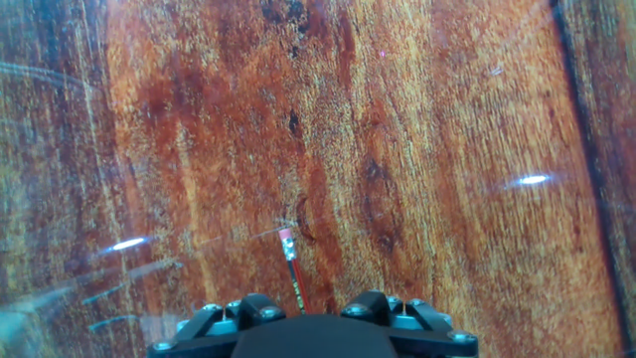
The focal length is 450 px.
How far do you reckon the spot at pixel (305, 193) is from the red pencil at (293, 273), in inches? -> 2.5
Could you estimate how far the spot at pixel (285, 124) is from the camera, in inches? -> 13.8
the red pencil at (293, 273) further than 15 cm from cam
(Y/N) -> Y
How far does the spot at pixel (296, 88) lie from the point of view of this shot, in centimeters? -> 35.1
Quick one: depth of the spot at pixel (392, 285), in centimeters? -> 34.4
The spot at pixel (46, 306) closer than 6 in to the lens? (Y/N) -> N
